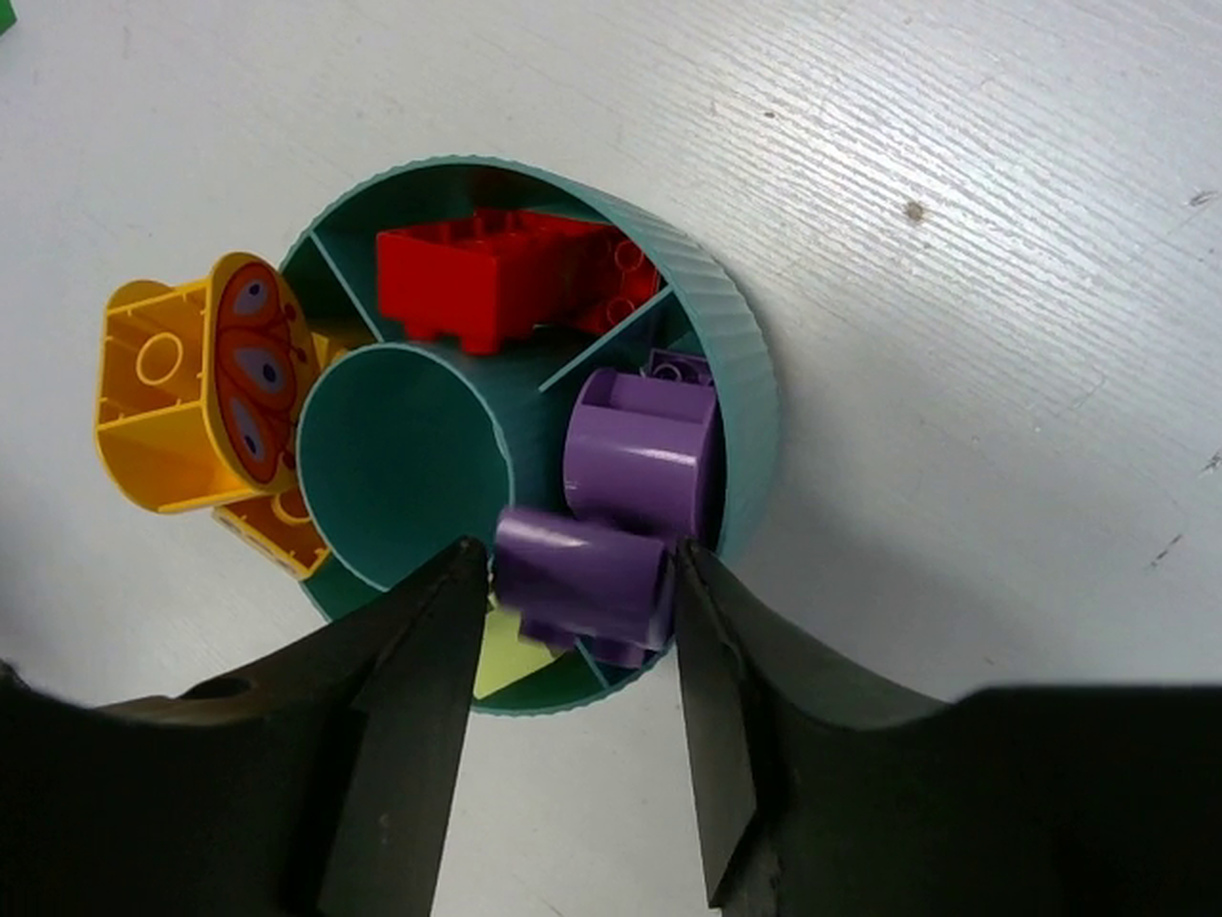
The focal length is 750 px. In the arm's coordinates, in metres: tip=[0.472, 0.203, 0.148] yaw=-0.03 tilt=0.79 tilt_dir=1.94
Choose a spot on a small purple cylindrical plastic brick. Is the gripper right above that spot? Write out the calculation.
Small purple cylindrical plastic brick: pixel (573, 595)
Going straight down, the gripper lands at: (590, 545)
Gap right in the picture ≈ -0.004 m
Gap up in the picture ≈ -0.011 m
Picture right, in the arm's axes = (cos(yaw), sin(yaw)) = (cos(-0.03), sin(-0.03)) = (1.000, -0.030)
Picture up, in the arm's axes = (-sin(yaw), cos(yaw)) = (0.030, 1.000)
Move = gap right · picture right + gap up · picture up = -0.004 · (1.000, -0.030) + (-0.011) · (0.030, 1.000) = (-0.004, -0.011) m
New position = tip + move = (0.472, 0.203) + (-0.004, -0.011) = (0.468, 0.192) m
Distance to move = √((-0.004)² + (-0.011)²) = 0.012 m
Lined up (within 0.02 m)? 0.012 < 0.02, so yes
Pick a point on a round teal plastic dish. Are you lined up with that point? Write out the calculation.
Round teal plastic dish: pixel (741, 373)
Going straight down, the gripper lands at: (590, 545)
Gap right in the picture ≈ 0.020 m
Gap up in the picture ≈ 0.035 m
Picture right, in the arm's axes = (cos(yaw), sin(yaw)) = (cos(-0.03), sin(-0.03)) = (1.000, -0.030)
Picture up, in the arm's axes = (-sin(yaw), cos(yaw)) = (0.030, 1.000)
Move = gap right · picture right + gap up · picture up = 0.020 · (1.000, -0.030) + 0.035 · (0.030, 1.000) = (0.021, 0.034) m
New position = tip + move = (0.472, 0.203) + (0.021, 0.034) = (0.493, 0.237) m
Distance to move = √(0.021² + 0.034²) = 0.040 m
Lined up (within 0.02 m)? 0.040 ≥ 0.02, so no
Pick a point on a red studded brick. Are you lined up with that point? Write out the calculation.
Red studded brick: pixel (501, 279)
Going straight down, the gripper lands at: (590, 545)
Gap right in the picture ≈ -0.025 m
Gap up in the picture ≈ 0.055 m
Picture right, in the arm's axes = (cos(yaw), sin(yaw)) = (cos(-0.03), sin(-0.03)) = (1.000, -0.030)
Picture up, in the arm's axes = (-sin(yaw), cos(yaw)) = (0.030, 1.000)
Move = gap right · picture right + gap up · picture up = -0.025 · (1.000, -0.030) + 0.055 · (0.030, 1.000) = (-0.023, 0.056) m
New position = tip + move = (0.472, 0.203) + (-0.023, 0.056) = (0.449, 0.259) m
Distance to move = √((-0.023)² + 0.056²) = 0.061 m
Lined up (within 0.02 m)? 0.061 ≥ 0.02, so no
